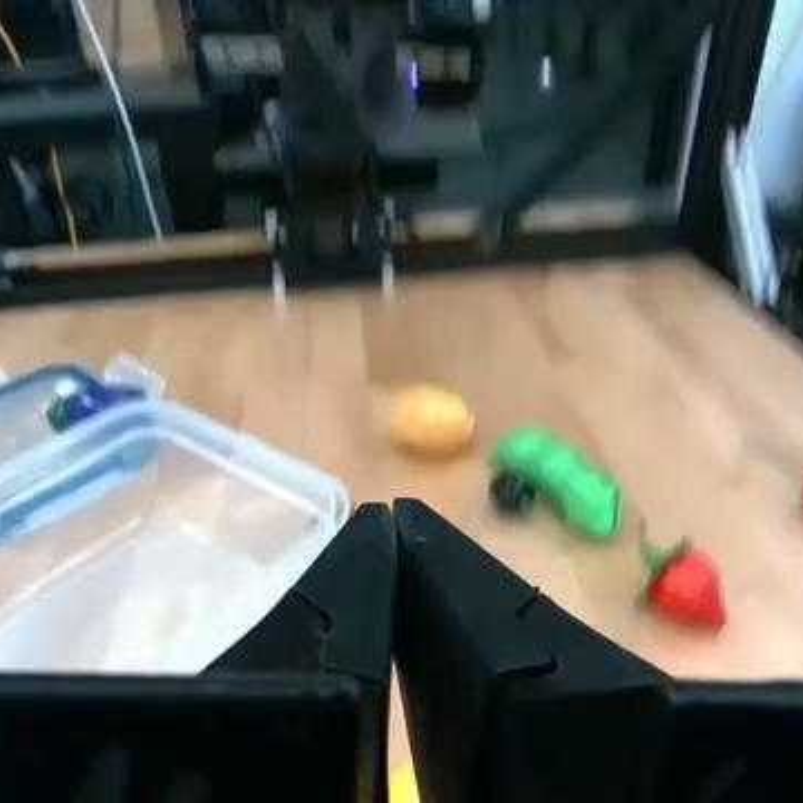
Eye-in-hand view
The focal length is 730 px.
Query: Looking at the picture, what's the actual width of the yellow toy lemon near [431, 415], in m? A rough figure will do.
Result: 0.05 m
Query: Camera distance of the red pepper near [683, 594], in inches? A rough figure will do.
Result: 13 in
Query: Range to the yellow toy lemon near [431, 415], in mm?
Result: 444 mm
